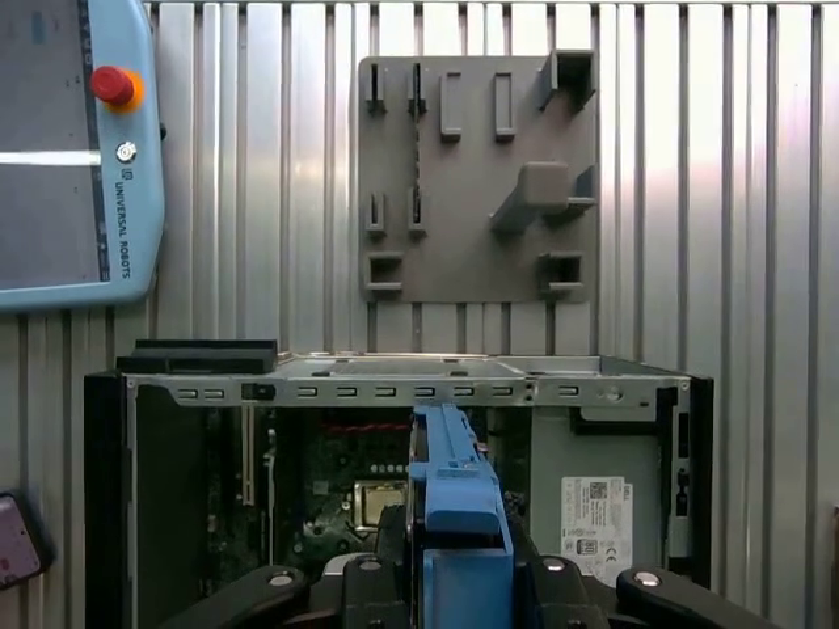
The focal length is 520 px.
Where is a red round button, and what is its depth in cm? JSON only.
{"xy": [112, 85], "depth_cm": 40.2}
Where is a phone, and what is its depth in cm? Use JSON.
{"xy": [24, 551], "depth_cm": 45.3}
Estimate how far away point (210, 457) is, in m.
0.449
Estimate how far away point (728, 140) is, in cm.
46.0
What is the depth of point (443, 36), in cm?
46.0
